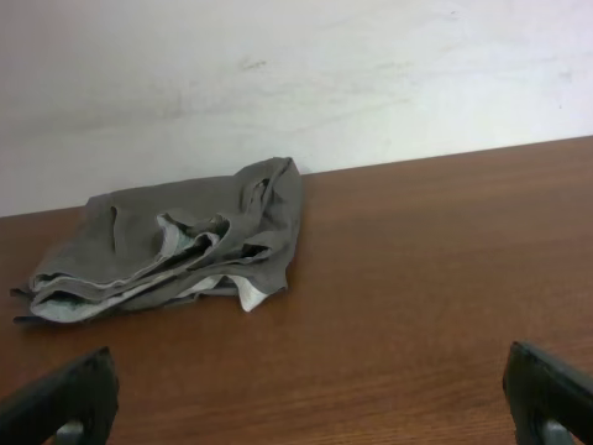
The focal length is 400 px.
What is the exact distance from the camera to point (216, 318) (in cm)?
37.6

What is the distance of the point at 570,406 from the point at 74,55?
0.64 m

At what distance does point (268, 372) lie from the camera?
1.026ft

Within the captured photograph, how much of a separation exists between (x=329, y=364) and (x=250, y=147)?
37.9cm

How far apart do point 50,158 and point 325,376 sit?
537 millimetres

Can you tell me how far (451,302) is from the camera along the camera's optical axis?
1.140ft

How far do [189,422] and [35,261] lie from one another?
1.164 ft

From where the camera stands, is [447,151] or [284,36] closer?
[284,36]

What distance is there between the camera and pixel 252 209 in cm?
46.0

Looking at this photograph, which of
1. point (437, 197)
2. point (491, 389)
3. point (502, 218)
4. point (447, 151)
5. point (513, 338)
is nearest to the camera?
point (491, 389)

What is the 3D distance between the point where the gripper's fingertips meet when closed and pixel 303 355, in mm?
238

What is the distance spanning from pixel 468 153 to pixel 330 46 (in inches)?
10.52

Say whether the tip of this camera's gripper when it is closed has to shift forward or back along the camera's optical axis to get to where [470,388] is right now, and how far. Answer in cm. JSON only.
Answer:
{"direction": "forward", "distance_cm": 17.8}

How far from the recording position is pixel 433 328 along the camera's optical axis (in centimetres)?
32.6

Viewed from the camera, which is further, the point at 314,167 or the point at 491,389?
the point at 314,167

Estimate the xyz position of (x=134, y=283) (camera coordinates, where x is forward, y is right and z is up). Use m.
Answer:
(0.393, -0.156, -0.059)

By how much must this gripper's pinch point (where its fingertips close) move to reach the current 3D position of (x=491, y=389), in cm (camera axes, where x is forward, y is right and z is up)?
(17.5, 13.2, -8.2)

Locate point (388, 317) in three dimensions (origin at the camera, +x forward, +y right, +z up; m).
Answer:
(0.344, 0.080, -0.082)

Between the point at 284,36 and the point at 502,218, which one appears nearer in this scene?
the point at 502,218

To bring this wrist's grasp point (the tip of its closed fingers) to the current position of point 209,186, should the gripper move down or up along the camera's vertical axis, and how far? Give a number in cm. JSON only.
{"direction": "up", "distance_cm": 8.3}

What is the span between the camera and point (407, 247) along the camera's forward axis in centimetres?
42.6

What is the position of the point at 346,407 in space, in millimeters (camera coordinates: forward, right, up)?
(276, 35, -128)

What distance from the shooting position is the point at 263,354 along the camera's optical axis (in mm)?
330

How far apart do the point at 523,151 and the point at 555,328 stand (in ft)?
1.22

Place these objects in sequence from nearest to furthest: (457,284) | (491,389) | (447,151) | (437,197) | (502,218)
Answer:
(491,389) → (457,284) → (502,218) → (437,197) → (447,151)

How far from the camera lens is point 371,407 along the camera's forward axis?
273mm

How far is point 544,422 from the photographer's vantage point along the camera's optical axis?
79mm
